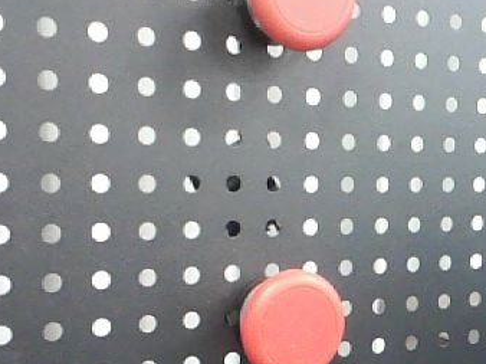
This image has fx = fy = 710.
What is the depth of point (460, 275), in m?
0.295
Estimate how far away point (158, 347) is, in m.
0.246
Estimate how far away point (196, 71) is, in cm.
24.0
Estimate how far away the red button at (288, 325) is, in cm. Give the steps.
Real size ~ 3.7 cm
Endpoints: (239, 325), (344, 325)
Size in the image = 344 - 239 = 105 px
Depth = focal length * real size / size in the image = 710 * 3.7 / 105 = 25.0 cm
